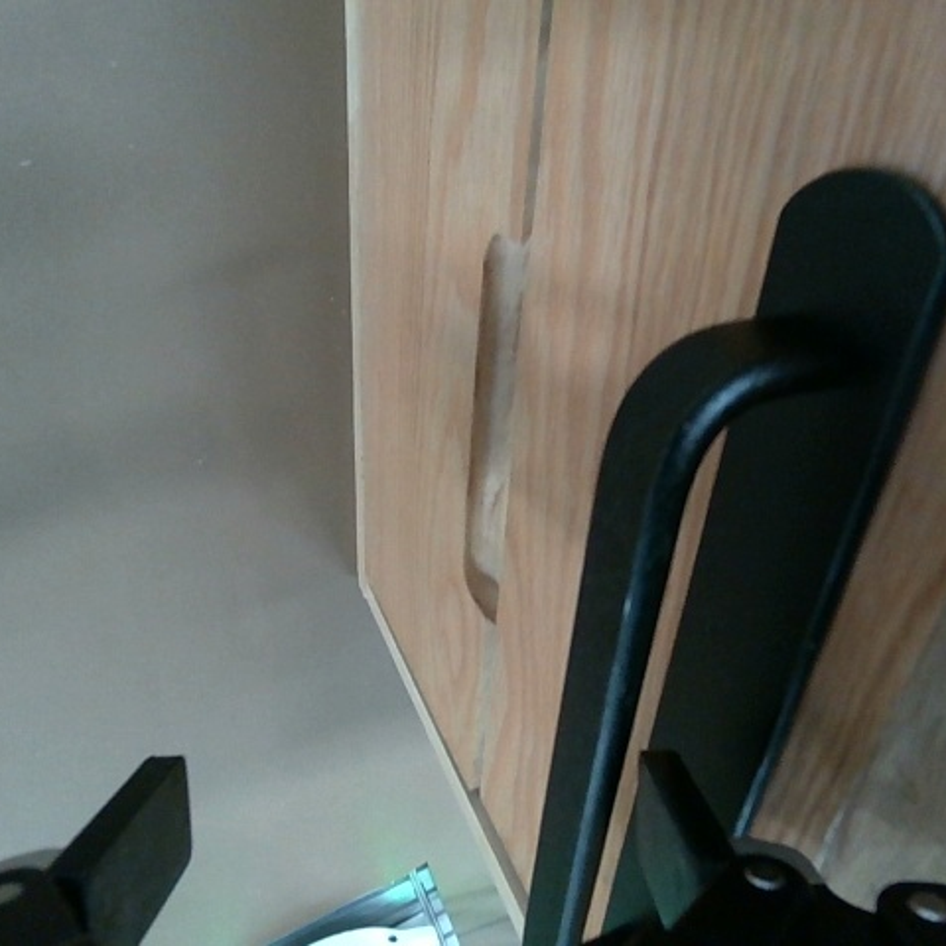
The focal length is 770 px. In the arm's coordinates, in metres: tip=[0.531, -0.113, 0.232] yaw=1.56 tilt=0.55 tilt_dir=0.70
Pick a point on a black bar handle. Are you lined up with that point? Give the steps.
Black bar handle: at (647, 513)
Spot straight below the gripper: (240, 345)
Offset right in the picture ≈ 0.032 m
Offset up in the picture ≈ 0.064 m (measured parallel to the ground, though from here the point appears below the landing spot)
Picture right, in the arm's axes = (cos(yaw), sin(yaw)) = (cos(1.56), sin(1.56)) = (0.011, 1.000)
Picture up, in the arm's axes = (-sin(yaw), cos(yaw)) = (-1.000, 0.011)
Move = offset right × picture right + offset up × picture up = 0.032 × (0.011, 1.000) + 0.064 × (-1.000, 0.011) = (-0.064, 0.033) m
New position = tip + move = (0.531, -0.113) + (-0.064, 0.033) = (0.467, -0.080) m
Distance to move = √((-0.064)² + 0.033²) = 0.072 m
Lined up (within 0.02 m)? 0.072 ≥ 0.02, so no
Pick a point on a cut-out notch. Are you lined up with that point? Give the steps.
Cut-out notch: at (499, 436)
Spot straight below the gripper: (240, 345)
Offset right in the picture ≈ 0.057 m
Offset up in the picture ≈ 0.019 m (measured parallel to the ground, though from here the point appears below the landing spot)
Picture right, in the arm's axes = (cos(yaw), sin(yaw)) = (cos(1.56), sin(1.56)) = (0.011, 1.000)
Picture up, in the arm's axes = (-sin(yaw), cos(yaw)) = (-1.000, 0.011)
Move = offset right × picture right + offset up × picture up = 0.057 × (0.011, 1.000) + 0.019 × (-1.000, 0.011) = (-0.018, 0.057) m
New position = tip + move = (0.531, -0.113) + (-0.018, 0.057) = (0.513, -0.056) m
Distance to move = √((-0.018)² + 0.057²) = 0.060 m
Lined up (within 0.02 m)? 0.060 ≥ 0.02, so no
